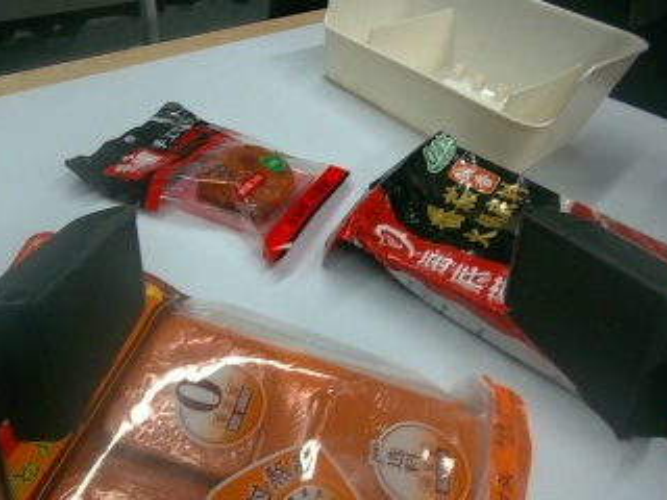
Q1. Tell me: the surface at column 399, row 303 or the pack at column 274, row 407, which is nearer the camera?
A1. pack at column 274, row 407

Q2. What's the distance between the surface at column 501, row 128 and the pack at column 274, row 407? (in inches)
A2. 10.1

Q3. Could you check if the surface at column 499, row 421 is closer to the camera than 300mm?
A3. yes

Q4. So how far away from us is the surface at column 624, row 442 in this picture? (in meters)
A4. 0.222

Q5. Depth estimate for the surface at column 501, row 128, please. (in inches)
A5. 13.1

